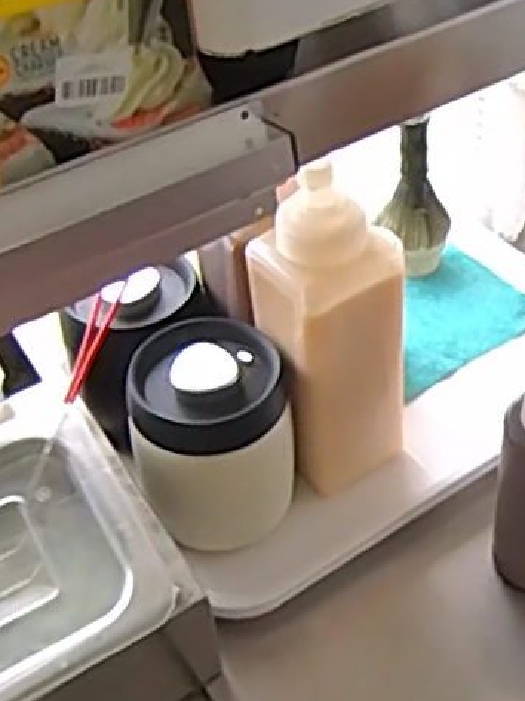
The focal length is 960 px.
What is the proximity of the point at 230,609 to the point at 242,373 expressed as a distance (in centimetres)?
15.0

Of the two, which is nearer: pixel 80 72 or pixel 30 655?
pixel 80 72

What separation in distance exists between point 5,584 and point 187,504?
0.138m

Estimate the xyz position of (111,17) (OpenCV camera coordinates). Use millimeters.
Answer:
(-57, -125, 358)

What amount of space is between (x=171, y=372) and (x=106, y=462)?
0.228 ft

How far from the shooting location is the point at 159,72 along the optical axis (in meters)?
0.385

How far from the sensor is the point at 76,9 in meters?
0.348

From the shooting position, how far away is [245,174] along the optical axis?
0.397 m

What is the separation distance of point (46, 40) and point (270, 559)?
40.2 centimetres

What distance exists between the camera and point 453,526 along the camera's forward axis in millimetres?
672

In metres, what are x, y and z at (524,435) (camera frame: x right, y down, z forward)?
(0.150, 0.049, 0.546)

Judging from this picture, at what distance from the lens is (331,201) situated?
56.3 centimetres

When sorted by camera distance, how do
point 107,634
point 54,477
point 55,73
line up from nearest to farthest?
point 55,73 < point 107,634 < point 54,477

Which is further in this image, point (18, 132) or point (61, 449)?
point (61, 449)

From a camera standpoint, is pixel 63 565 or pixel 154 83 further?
pixel 63 565

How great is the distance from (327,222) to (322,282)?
0.119 feet

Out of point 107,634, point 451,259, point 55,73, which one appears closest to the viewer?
point 55,73

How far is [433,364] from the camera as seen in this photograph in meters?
0.769

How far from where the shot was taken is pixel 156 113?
15.55 inches

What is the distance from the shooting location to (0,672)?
522 millimetres

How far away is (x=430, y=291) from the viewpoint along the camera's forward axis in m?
0.830

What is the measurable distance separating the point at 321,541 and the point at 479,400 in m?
0.171

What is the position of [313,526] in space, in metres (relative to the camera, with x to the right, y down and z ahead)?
(0.036, 0.122, 0.669)
